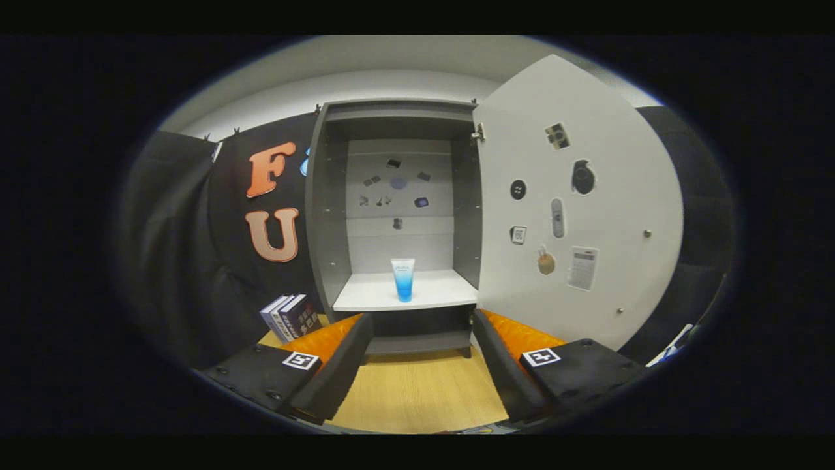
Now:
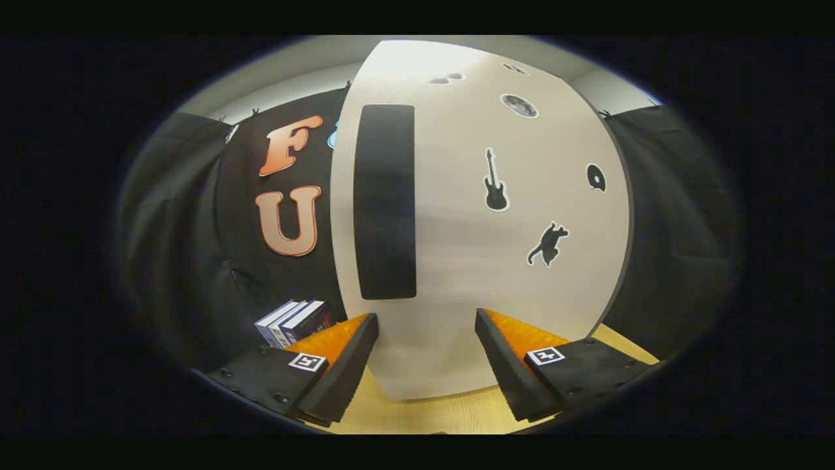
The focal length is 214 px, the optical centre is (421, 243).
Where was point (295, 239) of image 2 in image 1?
[280, 249]
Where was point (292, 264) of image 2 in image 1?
[279, 268]
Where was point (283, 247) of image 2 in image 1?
[271, 255]
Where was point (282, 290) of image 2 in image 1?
[271, 289]
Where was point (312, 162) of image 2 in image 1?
[289, 187]
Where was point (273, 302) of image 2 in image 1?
[265, 299]
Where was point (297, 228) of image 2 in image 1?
[282, 241]
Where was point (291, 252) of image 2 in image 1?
[278, 259]
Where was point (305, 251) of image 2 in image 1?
[289, 258]
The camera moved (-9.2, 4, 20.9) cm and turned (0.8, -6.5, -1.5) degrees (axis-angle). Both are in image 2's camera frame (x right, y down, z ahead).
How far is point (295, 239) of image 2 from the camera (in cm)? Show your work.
Same point in image 1: (280, 249)
Lens distortion: too large to triangulate
Estimated depth ≈ 63.5 cm
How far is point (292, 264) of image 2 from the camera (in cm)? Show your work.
Same point in image 1: (279, 268)
Lens distortion: too large to triangulate
Estimated depth ≈ 64.8 cm
